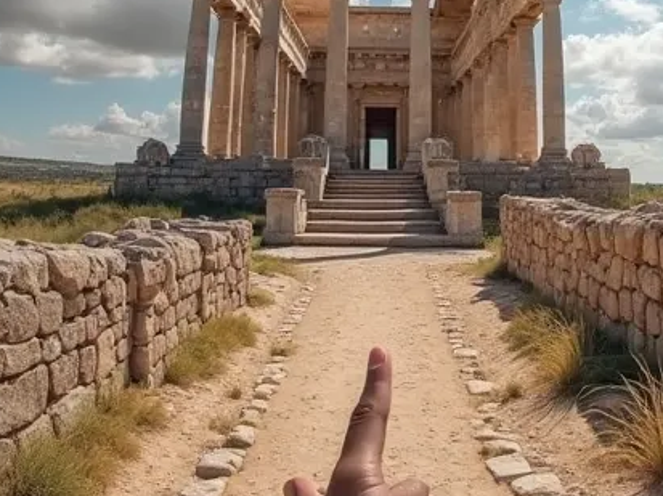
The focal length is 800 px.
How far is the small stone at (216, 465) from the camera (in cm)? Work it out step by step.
Edges: (195, 467), (244, 461)
True span ~ 29.7 cm
Span in the image = sqrt((244 - 195)**2 + (467 - 461)**2) = 49 px
Depth = focal length * true span / span in the image = 800 * 29.7 / 49 = 484.9 cm
